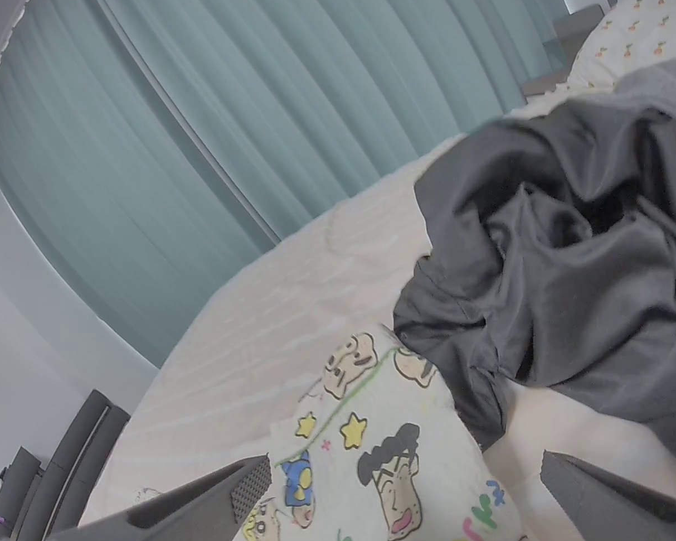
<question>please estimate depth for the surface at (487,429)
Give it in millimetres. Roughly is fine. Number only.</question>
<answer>124</answer>
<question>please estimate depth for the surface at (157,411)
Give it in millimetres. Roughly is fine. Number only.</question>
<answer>611</answer>
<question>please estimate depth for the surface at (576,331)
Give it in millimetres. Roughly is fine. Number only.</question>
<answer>96</answer>
